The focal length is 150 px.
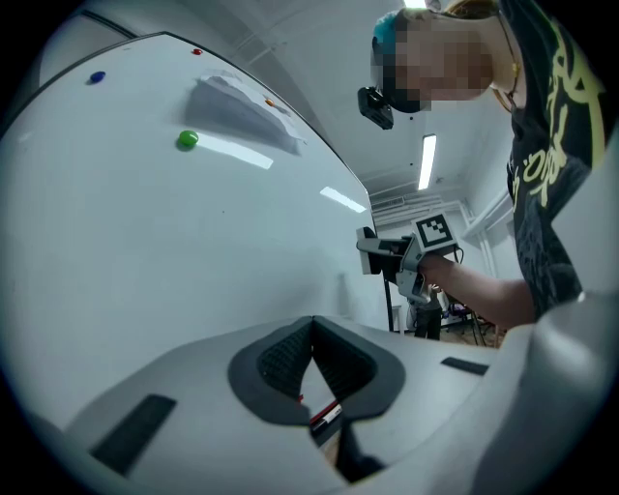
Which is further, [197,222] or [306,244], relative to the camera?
[306,244]

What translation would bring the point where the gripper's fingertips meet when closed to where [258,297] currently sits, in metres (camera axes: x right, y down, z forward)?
(-0.077, 0.017, 0.070)

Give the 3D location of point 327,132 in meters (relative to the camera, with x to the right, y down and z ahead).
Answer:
(0.279, -1.880, 2.105)

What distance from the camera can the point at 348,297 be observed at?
35.7 cm

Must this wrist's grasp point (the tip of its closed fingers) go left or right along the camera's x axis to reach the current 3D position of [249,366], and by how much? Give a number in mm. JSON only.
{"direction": "left", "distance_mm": 33}

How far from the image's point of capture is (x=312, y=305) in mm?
252

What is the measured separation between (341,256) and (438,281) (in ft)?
0.75

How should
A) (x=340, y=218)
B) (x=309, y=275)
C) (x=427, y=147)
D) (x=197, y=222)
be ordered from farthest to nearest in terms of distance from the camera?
(x=427, y=147) > (x=340, y=218) > (x=309, y=275) > (x=197, y=222)

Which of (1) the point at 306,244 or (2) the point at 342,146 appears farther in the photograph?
(2) the point at 342,146

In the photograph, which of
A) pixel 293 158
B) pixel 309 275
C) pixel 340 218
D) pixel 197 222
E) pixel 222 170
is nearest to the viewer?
pixel 197 222

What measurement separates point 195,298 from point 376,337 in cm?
16.4

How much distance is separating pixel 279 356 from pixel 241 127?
0.35m

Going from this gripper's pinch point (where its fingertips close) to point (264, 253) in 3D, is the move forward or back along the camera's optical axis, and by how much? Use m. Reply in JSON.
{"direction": "forward", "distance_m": 0.096}

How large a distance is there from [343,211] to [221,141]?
389mm

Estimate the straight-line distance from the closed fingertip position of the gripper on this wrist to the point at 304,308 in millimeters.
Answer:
137

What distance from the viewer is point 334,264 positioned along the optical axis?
343mm

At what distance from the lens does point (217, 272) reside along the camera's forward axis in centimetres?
14.9

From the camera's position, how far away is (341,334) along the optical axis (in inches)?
2.97

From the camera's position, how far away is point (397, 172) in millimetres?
2879

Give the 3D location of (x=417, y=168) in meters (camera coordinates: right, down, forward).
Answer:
(2.431, -1.731, 2.683)

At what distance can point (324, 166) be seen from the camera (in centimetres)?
46.4

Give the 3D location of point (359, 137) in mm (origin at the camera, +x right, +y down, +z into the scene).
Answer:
(854, -1883, 2173)

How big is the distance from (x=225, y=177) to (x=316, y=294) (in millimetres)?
249

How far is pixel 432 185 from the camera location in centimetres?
287.3

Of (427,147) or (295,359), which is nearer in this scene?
(295,359)

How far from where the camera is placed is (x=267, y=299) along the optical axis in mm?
189

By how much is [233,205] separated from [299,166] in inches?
8.93
